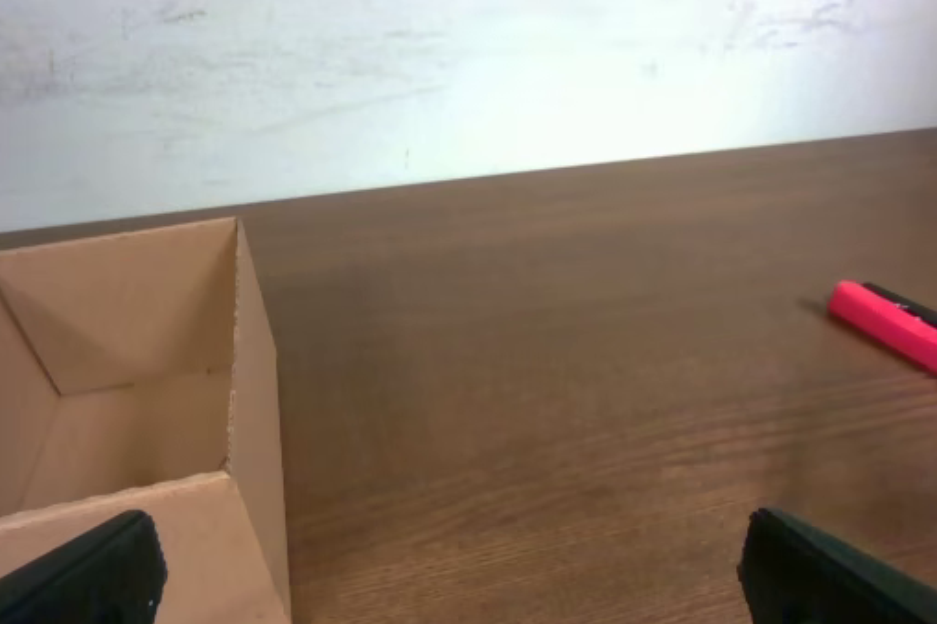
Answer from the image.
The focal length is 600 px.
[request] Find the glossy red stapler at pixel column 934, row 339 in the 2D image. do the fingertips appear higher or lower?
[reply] lower
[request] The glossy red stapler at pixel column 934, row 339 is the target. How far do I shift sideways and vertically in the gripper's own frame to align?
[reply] right: 0.300 m, then down: 0.098 m
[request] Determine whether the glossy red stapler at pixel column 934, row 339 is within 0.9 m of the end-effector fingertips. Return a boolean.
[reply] true
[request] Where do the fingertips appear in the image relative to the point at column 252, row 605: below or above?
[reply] above
